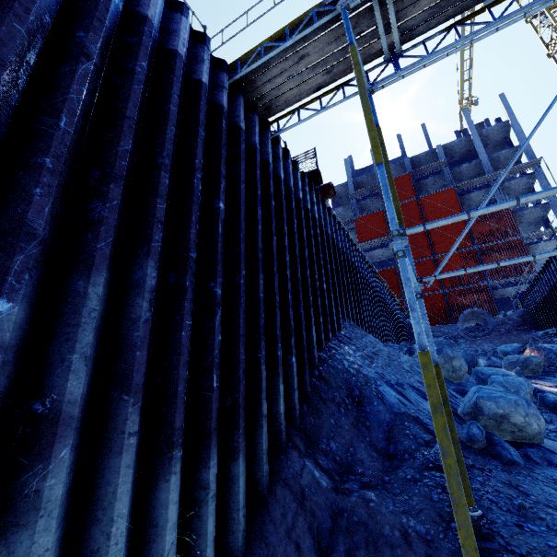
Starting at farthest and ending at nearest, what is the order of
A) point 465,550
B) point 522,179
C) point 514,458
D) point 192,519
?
point 522,179 > point 514,458 > point 192,519 > point 465,550

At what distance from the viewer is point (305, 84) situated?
5.92 meters

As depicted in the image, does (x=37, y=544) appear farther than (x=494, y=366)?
No

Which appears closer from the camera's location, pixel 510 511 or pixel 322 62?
pixel 510 511

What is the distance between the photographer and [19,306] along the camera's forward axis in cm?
194

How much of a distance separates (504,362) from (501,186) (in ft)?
98.4

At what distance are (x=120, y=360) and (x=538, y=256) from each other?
15.0 feet

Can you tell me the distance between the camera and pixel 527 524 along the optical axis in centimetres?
318

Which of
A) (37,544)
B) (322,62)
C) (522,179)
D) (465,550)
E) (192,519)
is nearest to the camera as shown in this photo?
(37,544)

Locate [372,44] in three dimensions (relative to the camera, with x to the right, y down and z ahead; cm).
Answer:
(171, -425, 528)

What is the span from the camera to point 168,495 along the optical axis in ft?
8.37

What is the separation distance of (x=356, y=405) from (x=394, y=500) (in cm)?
175

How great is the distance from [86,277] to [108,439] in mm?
1272

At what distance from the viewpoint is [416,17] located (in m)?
4.97

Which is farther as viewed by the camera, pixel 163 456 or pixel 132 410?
pixel 163 456

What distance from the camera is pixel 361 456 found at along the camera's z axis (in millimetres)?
4416

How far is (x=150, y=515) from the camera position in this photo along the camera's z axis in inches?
97.2

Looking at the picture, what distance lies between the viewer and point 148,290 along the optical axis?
9.28 ft

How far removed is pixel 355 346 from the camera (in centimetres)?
724

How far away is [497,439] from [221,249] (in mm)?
5284

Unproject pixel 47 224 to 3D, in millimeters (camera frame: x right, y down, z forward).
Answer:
(-1730, -409, 2210)

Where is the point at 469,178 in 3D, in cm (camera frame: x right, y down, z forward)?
(2506, -1315, 3822)

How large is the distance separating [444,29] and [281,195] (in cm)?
402
